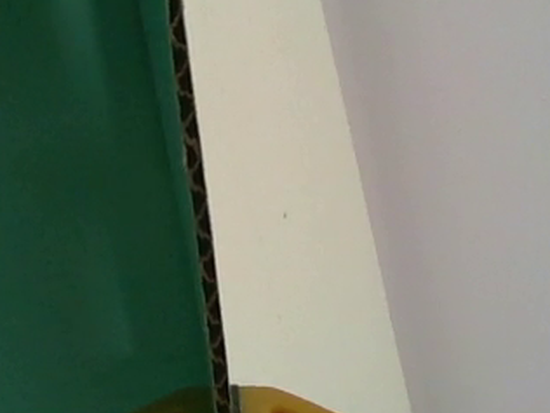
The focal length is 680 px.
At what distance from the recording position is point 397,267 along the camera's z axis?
1.574ft

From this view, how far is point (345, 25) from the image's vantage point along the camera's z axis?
1.371 feet

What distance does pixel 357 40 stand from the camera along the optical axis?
420 mm

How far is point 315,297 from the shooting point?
0.35m

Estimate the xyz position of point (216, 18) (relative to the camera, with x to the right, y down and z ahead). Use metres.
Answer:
(-0.023, -0.073, 0.261)

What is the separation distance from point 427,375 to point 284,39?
11.67 inches

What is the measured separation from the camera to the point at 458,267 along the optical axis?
464mm

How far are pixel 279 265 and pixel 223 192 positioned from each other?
0.06 meters

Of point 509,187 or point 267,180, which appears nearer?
point 267,180

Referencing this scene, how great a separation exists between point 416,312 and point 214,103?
0.940 ft

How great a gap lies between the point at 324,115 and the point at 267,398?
0.29 metres

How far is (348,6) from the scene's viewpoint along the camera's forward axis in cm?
41.2

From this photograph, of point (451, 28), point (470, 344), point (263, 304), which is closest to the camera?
point (263, 304)

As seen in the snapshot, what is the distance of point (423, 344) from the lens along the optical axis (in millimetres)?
501

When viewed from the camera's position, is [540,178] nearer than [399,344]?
Yes

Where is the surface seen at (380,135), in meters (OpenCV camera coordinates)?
(0.067, -0.046, 0.441)

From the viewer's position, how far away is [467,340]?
1.596 ft

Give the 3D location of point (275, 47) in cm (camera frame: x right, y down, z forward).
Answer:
(0.0, -7.4, 31.4)

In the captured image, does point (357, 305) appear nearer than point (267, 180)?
No

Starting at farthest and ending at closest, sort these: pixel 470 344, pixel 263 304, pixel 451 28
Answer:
1. pixel 470 344
2. pixel 451 28
3. pixel 263 304

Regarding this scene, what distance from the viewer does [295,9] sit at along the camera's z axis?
13.24 inches

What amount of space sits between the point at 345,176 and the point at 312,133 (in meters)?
0.06
